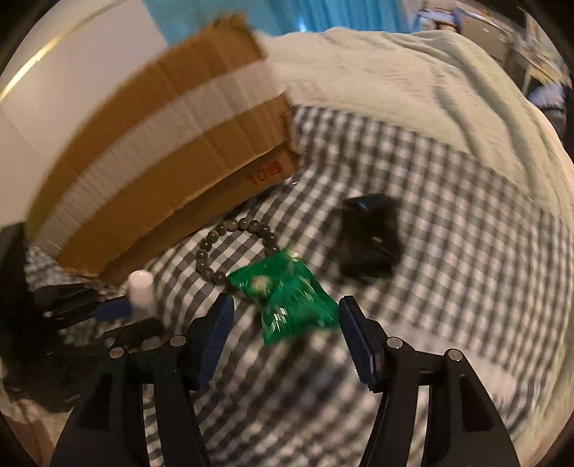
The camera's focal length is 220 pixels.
Tell me the distance from the camera to point (167, 270).
1. 0.178 m
2. 0.376 m
Answer: 1
Between point (175, 351) and point (445, 248), which is nearer the lens?
1. point (445, 248)
2. point (175, 351)
Answer: 2
Is it point (221, 273) or point (284, 327) that's farther from the camera?
1. point (221, 273)
2. point (284, 327)
Answer: 1
depth of point (211, 393)
1. 0.135 m
2. 0.263 m
3. 0.069 m
Answer: 1
What's the distance to point (202, 224) from the camera position?
1. 0.102 m
2. 0.191 m
3. 0.358 m
Answer: 2
How far off is point (202, 224) from point (445, 248)?
1. 0.128 m
2. 0.212 m
Answer: 2
